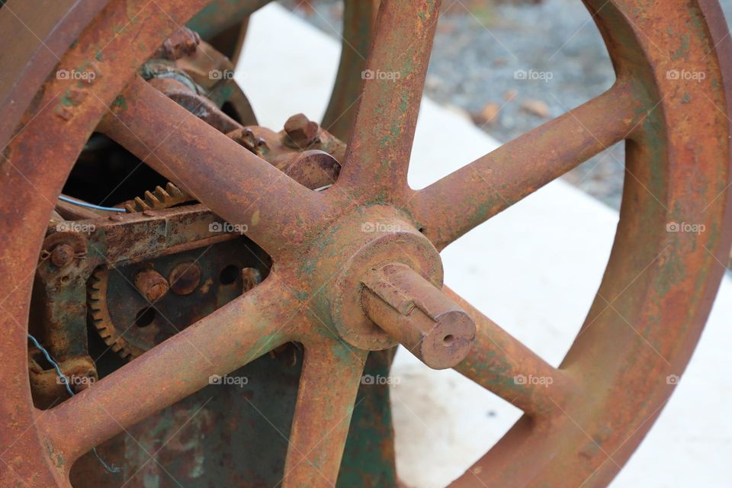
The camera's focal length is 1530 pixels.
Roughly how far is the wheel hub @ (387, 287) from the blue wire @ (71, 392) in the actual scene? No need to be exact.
1 foot
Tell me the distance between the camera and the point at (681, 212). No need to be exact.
4 feet
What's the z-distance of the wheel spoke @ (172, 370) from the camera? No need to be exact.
4 feet
